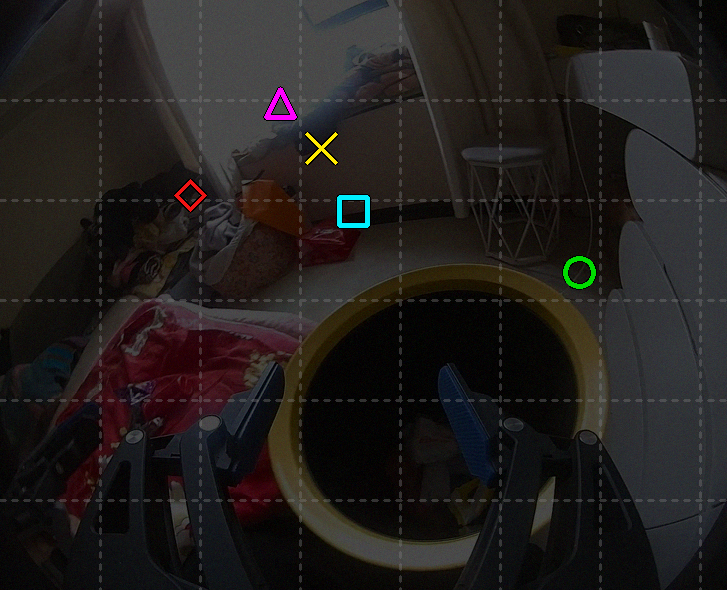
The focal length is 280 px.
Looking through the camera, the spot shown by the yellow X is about 5 feet away.
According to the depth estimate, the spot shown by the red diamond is 5 feet from the camera.
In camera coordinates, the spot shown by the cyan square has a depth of 5 feet.
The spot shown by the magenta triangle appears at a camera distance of 5 feet.
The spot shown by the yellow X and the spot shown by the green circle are 5 feet apart.
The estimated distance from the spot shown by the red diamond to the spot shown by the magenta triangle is 3 feet.
